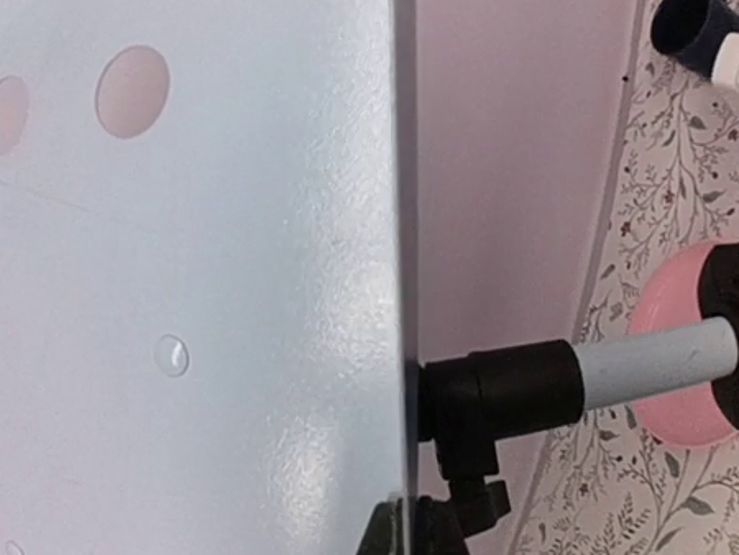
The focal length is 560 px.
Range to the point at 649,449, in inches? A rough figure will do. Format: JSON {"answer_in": 20}
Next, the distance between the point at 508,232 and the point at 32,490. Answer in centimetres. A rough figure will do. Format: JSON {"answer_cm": 61}
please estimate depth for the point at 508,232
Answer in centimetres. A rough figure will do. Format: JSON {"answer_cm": 66}
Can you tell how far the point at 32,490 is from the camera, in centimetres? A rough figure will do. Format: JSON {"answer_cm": 12}
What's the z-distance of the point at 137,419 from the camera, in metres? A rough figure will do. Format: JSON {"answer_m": 0.11}
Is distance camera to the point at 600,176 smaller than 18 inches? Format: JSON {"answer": false}
